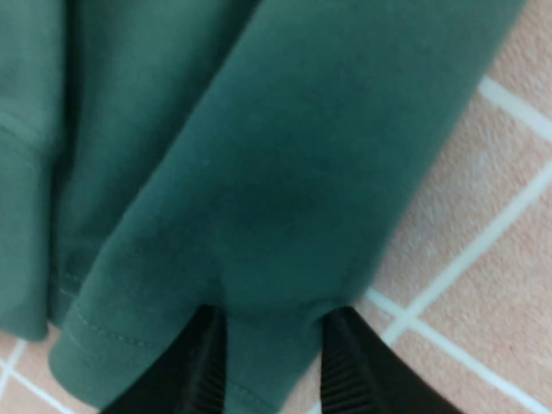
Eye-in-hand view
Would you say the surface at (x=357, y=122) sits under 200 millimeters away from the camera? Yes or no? yes
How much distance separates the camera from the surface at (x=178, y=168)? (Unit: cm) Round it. roughly 11 centimeters
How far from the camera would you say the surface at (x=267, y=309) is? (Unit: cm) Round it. roughly 12 centimeters
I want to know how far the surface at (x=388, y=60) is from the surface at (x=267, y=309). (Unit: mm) roughly 59 millimeters
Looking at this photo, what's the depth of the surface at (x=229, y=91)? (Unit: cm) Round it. roughly 10 centimeters
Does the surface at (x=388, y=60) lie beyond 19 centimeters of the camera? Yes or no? no
